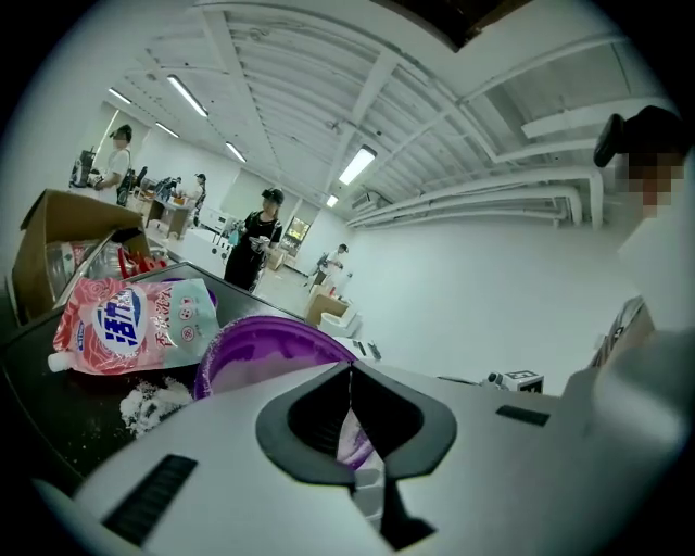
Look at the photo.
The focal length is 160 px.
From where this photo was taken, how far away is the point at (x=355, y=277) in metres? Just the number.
3.95
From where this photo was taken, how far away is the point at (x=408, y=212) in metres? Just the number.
2.35
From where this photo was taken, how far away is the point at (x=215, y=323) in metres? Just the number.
0.24
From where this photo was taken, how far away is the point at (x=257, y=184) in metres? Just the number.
3.96
